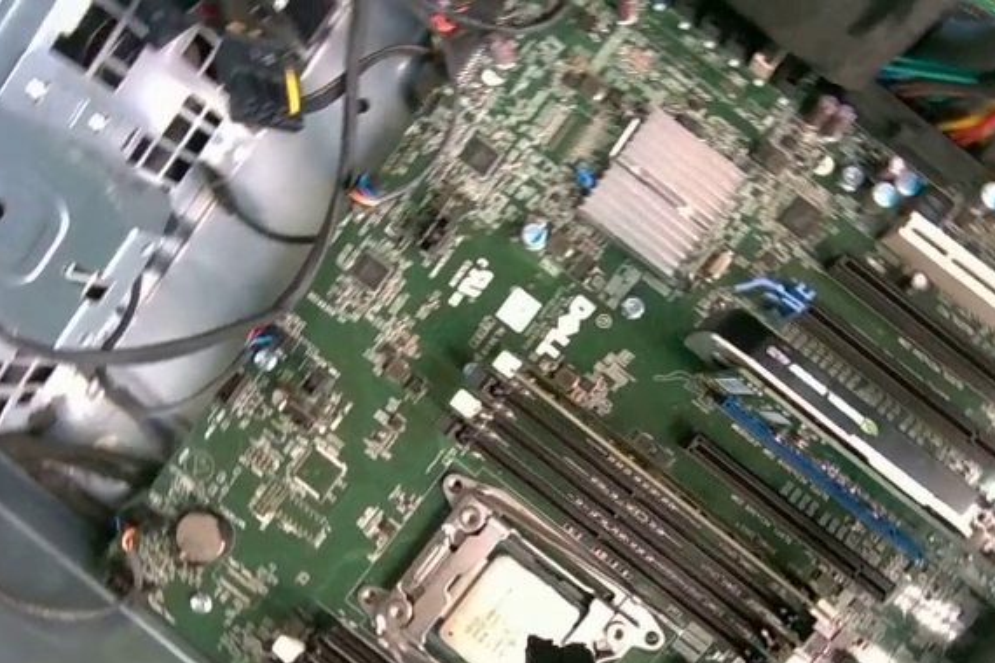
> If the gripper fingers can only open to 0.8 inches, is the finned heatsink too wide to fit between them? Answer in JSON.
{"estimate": true}
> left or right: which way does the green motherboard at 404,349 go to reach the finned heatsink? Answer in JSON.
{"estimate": "right"}
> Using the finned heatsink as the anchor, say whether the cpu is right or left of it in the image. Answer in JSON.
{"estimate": "left"}
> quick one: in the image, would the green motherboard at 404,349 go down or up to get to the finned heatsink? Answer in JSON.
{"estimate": "up"}
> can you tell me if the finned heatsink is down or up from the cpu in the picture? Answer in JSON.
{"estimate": "up"}
